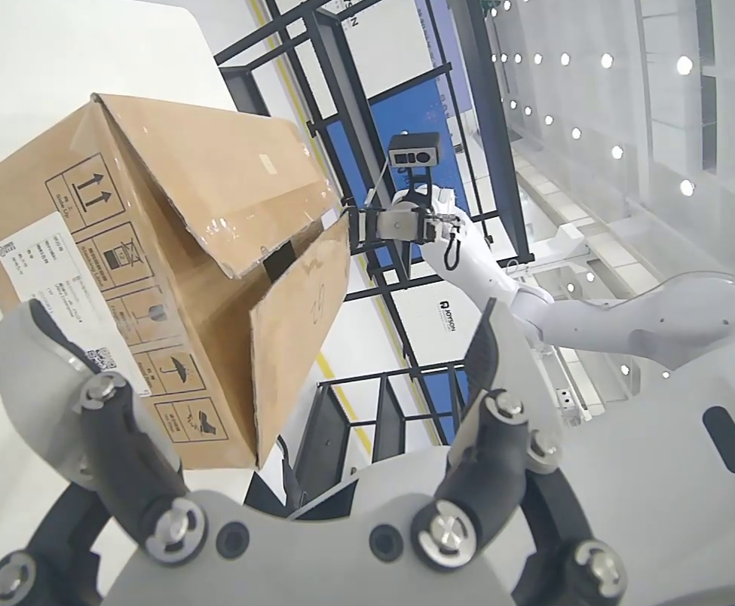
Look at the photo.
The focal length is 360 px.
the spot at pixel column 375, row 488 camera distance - 21.9 in
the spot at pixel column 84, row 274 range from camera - 7.4 in
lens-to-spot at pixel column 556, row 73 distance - 226.0 in
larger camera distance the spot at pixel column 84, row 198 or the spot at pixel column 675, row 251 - the spot at pixel column 675, row 251
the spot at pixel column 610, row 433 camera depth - 17.5 in
